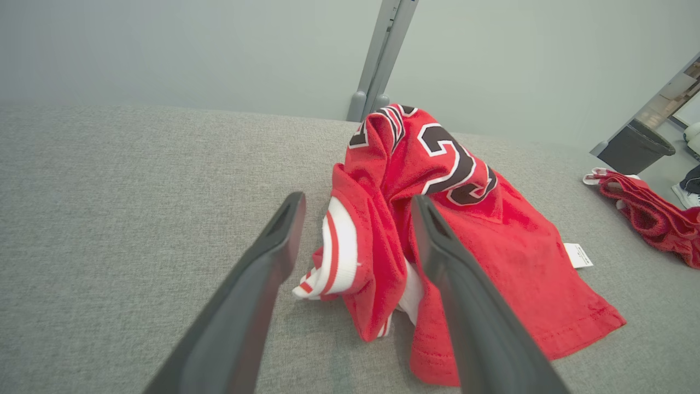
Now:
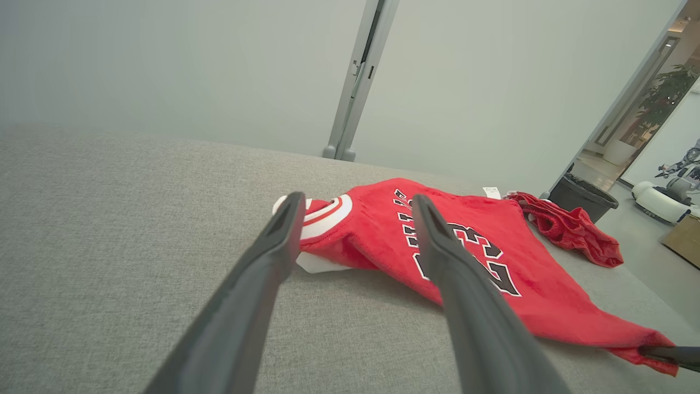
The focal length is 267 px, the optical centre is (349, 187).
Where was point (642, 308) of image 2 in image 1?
out of view
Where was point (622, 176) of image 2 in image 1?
[675, 113]
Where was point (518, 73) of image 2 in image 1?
out of view
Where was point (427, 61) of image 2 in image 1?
out of view
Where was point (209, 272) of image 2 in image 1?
hidden
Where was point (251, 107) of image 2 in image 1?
[263, 47]
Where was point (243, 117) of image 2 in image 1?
[254, 61]
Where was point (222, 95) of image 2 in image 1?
[226, 33]
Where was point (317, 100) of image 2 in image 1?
[345, 34]
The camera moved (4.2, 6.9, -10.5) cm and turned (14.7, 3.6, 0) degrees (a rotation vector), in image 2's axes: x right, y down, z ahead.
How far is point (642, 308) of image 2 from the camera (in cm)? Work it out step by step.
Same point in image 1: out of view, so can't triangulate
Depth by eye ≈ 37.5 cm
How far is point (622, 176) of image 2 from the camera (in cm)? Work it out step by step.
Same point in image 1: (675, 113)
Lens distortion: too large to triangulate
Depth by eye ≈ 329.4 cm
